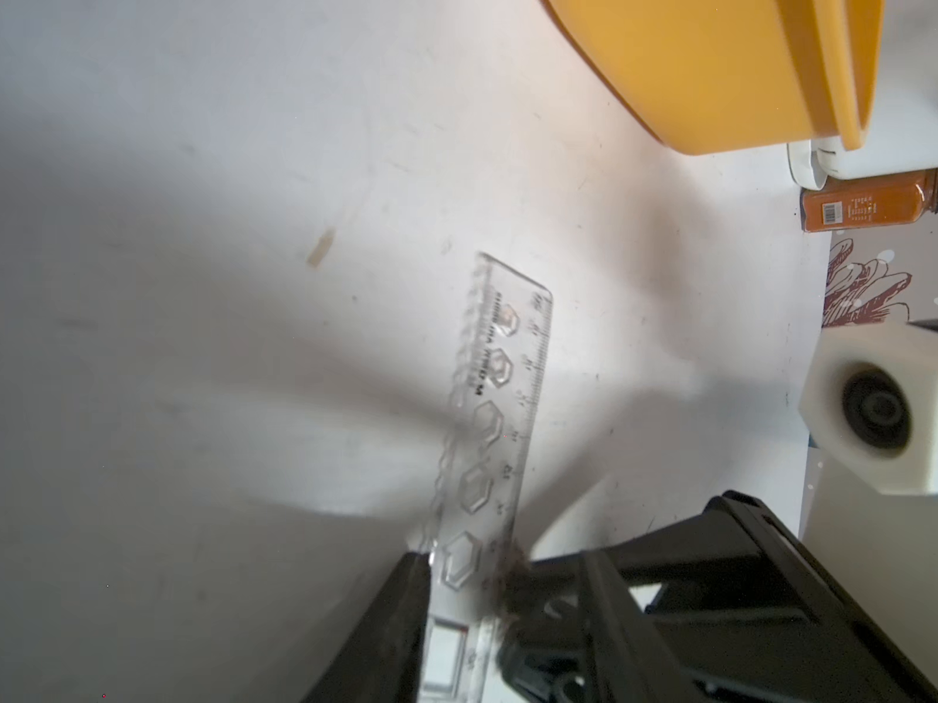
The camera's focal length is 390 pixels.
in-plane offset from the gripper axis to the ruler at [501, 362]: left: 0.1 centimetres, up: 3.4 centimetres
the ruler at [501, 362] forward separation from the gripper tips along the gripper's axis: 3.5 centimetres
